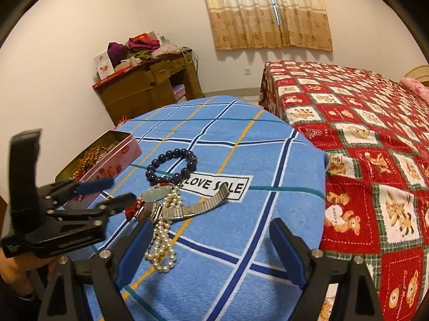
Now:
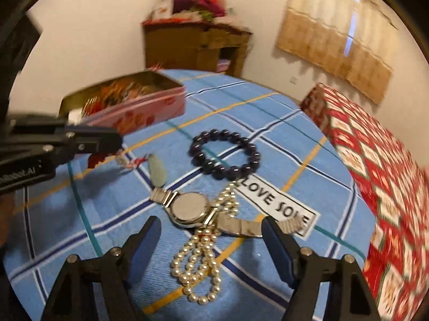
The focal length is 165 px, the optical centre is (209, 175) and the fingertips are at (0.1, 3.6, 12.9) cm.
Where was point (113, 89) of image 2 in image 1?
[86, 159]
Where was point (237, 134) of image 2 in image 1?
[177, 149]
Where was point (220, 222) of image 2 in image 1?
[165, 213]
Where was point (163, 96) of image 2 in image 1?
[119, 148]
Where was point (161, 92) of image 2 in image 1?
[116, 146]
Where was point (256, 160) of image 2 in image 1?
[192, 161]
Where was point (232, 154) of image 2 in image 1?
[177, 165]
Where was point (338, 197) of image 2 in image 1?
[270, 153]
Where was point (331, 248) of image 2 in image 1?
[268, 198]
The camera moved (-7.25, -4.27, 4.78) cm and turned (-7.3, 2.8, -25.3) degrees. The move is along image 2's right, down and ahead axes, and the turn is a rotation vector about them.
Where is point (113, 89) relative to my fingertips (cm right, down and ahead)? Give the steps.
Match in image 1: (86, 159)
Lens distortion: too large to triangulate
Estimated depth ≈ 20.2 cm
Right of the camera ≈ -15.2 cm
Down from the camera ≈ -13.5 cm
From the fingertips = (right, down, depth) − fingertips = (-15.2, -13.5, 20.2) − (0.1, 3.6, 12.9) = (-15.3, -17.1, 7.3) cm
If I closed now, would that point be between the fingertips? no
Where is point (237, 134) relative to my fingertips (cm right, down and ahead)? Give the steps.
Match in image 1: (177, 149)
Lens distortion: small
With the camera's turn undone = (177, 149) rotated by (7.3, -2.8, 25.3) degrees = (187, 114)
Shift in x = 187 − 237 = -50 px
Pixels from centre = 187 − 209 = -22 px
Depth = (focal length × move right − pixels from centre × move ahead) / shift = (165 × (-7.25) − (-22) × 4.78) / (-50) = (-1196.25 − (-105.16)) / (-50) = -1091.09 / (-50) = 21.8 cm
Right of the camera ≈ 3.9 cm
Down from the camera ≈ -5.6 cm
From the fingertips = (right, down, depth) − fingertips = (3.9, -5.6, 21.8) − (0.1, 3.6, 12.9) = (3.8, -9.2, 8.9) cm
If I closed now, would that point be between the fingertips? no
